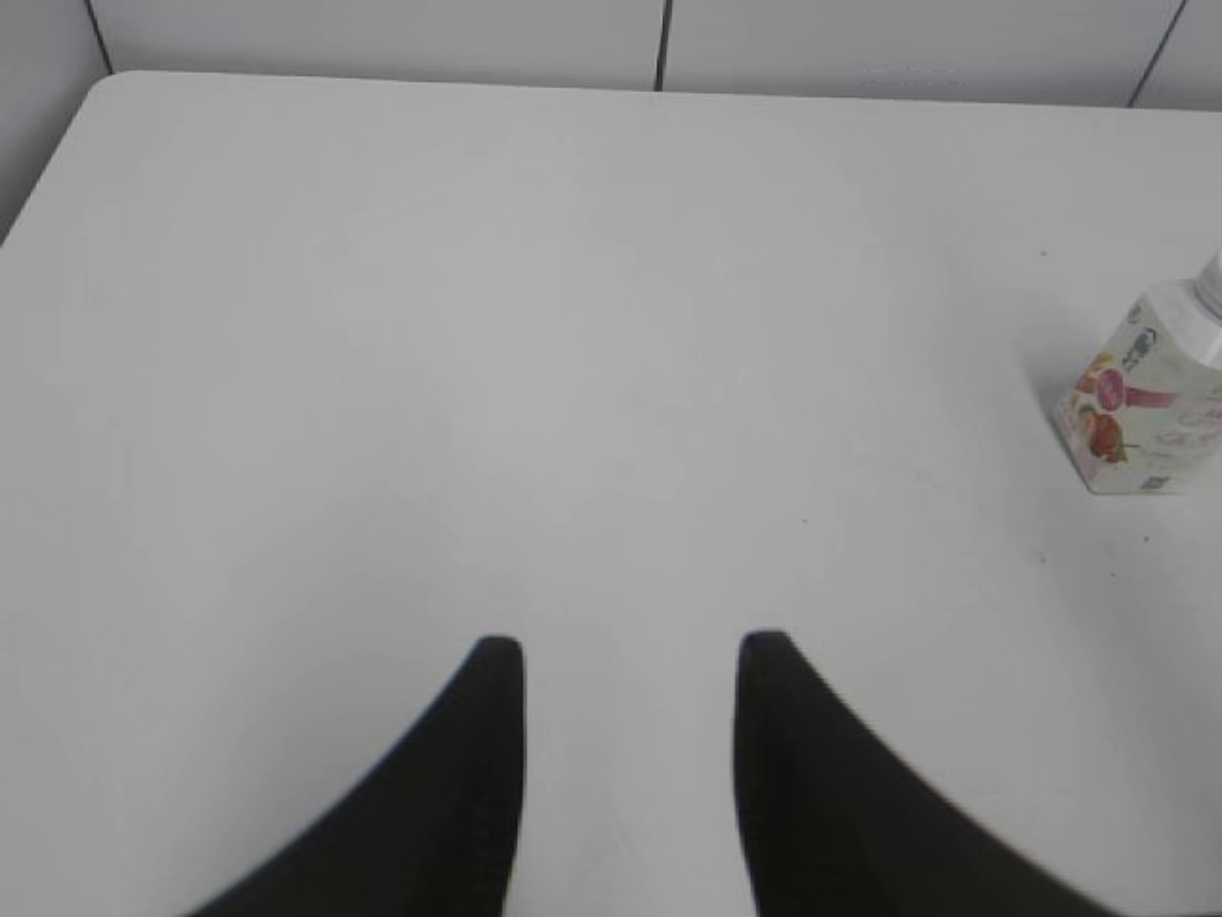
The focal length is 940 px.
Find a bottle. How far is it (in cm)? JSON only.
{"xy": [1138, 421], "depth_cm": 43.0}
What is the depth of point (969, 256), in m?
0.58
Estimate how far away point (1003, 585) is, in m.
0.42
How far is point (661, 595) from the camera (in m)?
0.40
